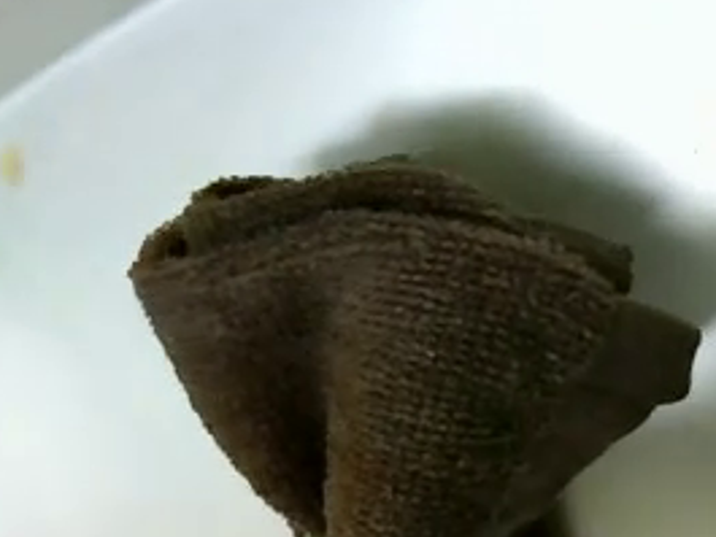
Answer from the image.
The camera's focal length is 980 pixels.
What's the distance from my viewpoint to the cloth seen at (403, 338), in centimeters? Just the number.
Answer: 11.2
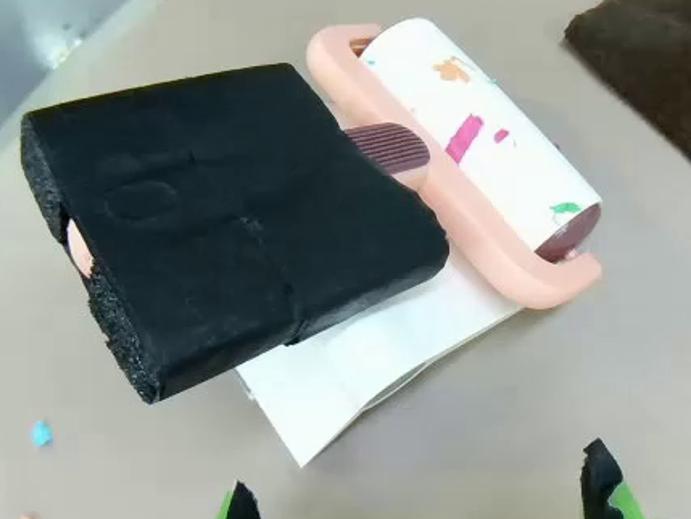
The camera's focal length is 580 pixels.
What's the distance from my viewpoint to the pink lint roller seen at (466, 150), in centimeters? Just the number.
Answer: 19.4
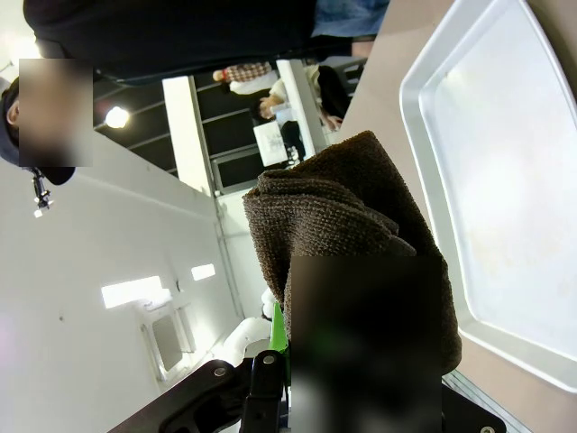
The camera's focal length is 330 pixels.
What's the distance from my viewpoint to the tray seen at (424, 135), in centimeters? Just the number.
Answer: 42.9
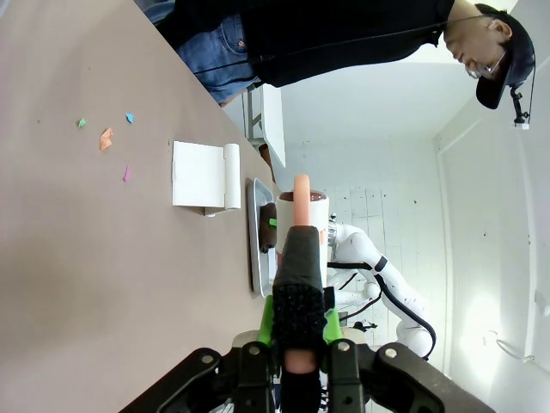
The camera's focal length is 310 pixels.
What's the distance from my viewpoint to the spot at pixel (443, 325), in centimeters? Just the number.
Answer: 350.0
